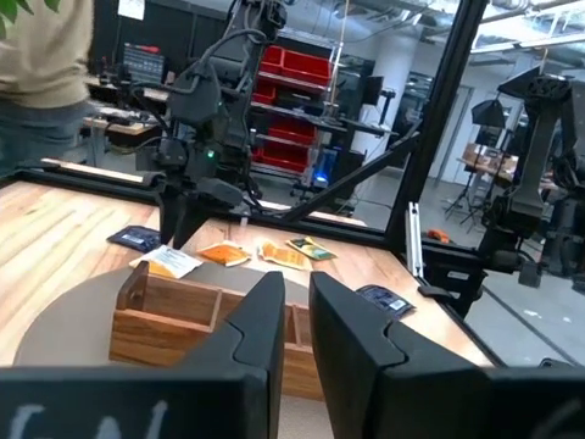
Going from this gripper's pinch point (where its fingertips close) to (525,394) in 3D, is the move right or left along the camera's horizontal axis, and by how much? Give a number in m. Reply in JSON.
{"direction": "right", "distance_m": 0.019}

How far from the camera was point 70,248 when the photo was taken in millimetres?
496

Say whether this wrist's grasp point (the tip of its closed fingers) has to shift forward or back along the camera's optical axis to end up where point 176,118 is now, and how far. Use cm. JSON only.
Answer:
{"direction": "forward", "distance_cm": 36.2}

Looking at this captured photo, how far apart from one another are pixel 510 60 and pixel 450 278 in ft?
16.56

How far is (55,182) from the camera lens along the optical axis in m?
0.69

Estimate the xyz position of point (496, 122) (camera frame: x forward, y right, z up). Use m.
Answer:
(4.735, 2.343, 1.118)

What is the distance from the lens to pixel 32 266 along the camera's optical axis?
43.3 cm

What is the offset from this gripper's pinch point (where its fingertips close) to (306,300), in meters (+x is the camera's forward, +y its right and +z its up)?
(0.417, 0.016, -0.088)

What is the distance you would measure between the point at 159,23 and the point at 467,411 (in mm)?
4439

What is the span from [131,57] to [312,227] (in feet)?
11.76

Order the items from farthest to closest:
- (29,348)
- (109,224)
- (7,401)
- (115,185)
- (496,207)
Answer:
(496,207) → (115,185) → (109,224) → (29,348) → (7,401)

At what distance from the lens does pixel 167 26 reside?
381.3 cm

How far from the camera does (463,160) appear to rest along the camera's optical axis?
4.89m

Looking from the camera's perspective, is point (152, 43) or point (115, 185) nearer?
point (115, 185)

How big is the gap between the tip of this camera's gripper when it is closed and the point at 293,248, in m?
0.59

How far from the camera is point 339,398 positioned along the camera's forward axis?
3.11 inches

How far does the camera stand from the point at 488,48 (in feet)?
16.10

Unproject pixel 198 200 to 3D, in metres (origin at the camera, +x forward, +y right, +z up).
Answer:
(0.511, -0.125, 0.025)

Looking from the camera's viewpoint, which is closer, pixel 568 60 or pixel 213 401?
pixel 213 401

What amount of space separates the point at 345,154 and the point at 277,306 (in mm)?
4065

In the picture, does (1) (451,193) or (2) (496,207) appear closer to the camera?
(2) (496,207)

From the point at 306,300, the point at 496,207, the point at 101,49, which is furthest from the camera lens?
the point at 101,49

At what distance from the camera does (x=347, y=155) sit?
4.07m

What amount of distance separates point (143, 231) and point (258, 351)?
57.6 cm

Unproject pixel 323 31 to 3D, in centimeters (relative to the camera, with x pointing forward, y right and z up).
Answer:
(463.7, 35.1, 219.3)

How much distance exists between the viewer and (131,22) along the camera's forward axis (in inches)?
147.12

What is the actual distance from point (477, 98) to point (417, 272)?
4.94 meters
